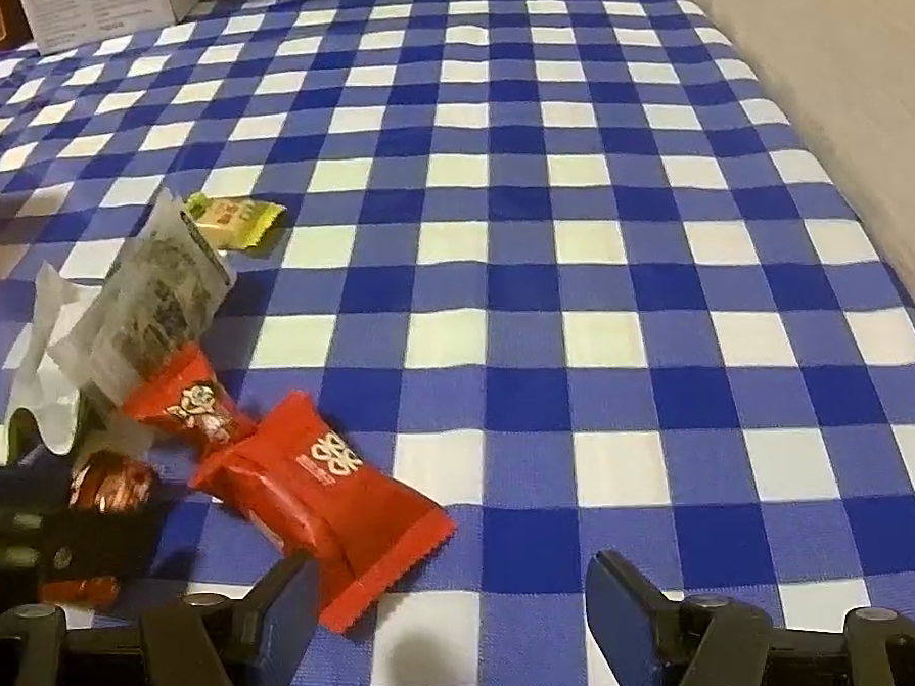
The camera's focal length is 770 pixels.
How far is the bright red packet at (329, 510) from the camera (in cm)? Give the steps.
Physical size ≈ 5.8 cm
Edges: (254, 432), (396, 580)
Apparent size = sqrt((396 - 254)^2 + (580 - 432)^2) = 205 px
Distance from the camera = focal length * physical size / apparent size = 770 * 5.8 / 205 = 21.8 cm
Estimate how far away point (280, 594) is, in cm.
10.8
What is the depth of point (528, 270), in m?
0.291
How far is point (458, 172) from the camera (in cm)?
34.1
